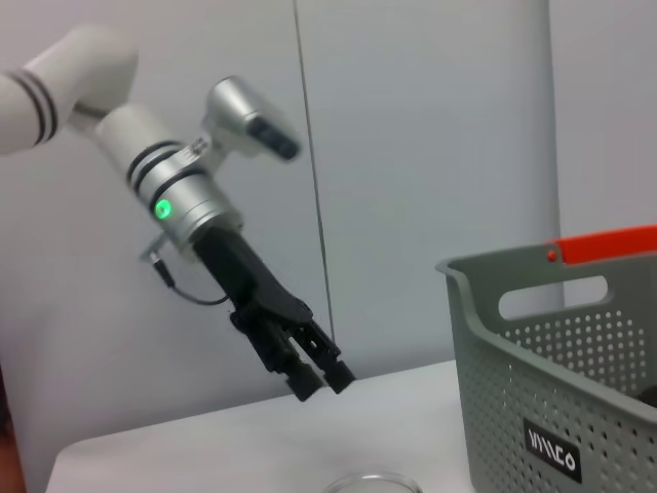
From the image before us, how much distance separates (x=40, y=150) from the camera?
720 millimetres

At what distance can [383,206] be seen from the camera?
839mm

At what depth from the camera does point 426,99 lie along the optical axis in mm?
830

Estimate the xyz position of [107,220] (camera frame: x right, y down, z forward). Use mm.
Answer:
(-272, -35, 750)

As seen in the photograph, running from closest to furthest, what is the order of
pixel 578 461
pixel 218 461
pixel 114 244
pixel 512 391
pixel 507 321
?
pixel 578 461
pixel 512 391
pixel 507 321
pixel 218 461
pixel 114 244

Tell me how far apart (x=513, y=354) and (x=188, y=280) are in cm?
49.6

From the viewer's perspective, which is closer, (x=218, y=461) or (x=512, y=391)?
(x=512, y=391)

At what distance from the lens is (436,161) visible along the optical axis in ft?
2.783

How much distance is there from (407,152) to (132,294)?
0.397 meters

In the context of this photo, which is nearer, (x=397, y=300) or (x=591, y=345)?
(x=591, y=345)

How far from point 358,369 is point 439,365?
111 mm

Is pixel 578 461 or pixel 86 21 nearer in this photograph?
pixel 578 461

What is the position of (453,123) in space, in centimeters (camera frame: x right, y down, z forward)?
(16.1, -17.0, 84.5)

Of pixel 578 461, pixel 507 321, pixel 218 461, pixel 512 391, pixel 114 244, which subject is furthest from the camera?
pixel 114 244

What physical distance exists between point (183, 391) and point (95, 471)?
0.163m

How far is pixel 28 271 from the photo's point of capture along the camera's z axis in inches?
28.81

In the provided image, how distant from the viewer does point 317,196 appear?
815 mm

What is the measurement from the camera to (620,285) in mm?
571

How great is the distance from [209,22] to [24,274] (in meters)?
0.368

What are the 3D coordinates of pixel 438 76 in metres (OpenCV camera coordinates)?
(0.138, -0.230, 0.829)

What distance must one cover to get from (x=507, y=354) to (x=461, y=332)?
86 mm

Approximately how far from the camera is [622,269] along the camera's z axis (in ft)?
1.867

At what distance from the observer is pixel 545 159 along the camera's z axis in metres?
0.885
